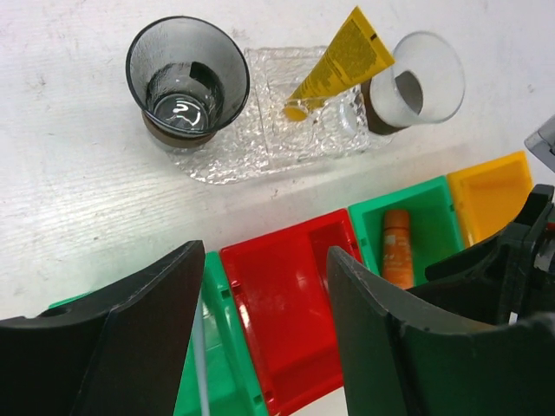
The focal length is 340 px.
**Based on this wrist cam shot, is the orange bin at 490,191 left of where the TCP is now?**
No.

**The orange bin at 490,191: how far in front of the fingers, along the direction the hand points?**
The remaining forward travel before the fingers are even with the orange bin at 490,191 is 0.217 meters.

